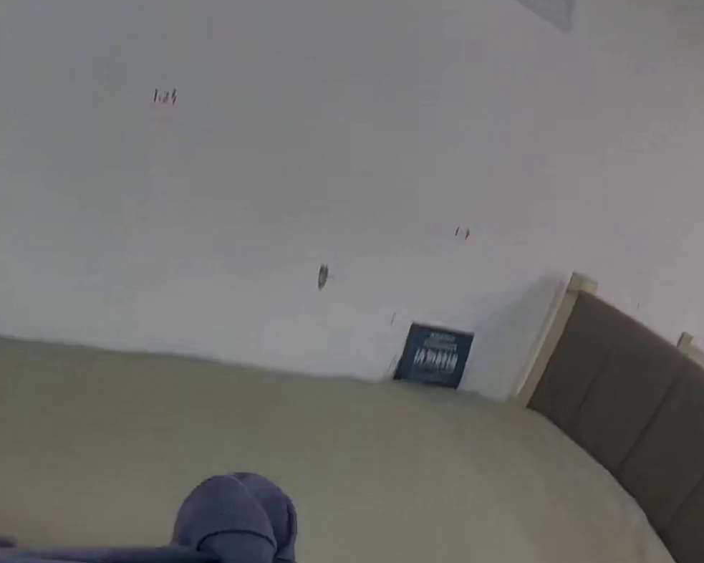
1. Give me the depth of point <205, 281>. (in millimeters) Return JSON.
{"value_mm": 709}
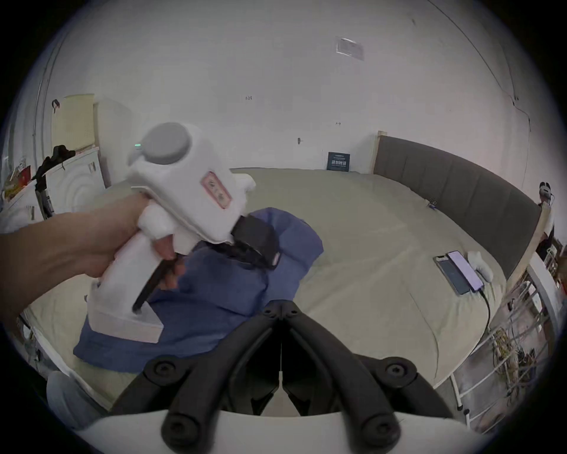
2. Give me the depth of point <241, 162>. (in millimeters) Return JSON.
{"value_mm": 1047}
